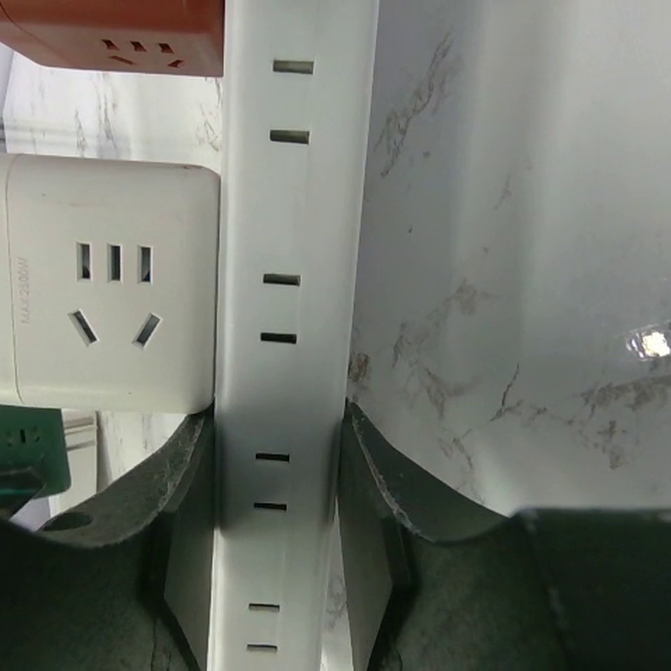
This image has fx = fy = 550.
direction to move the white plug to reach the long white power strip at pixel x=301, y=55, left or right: right
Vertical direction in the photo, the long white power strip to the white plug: down.
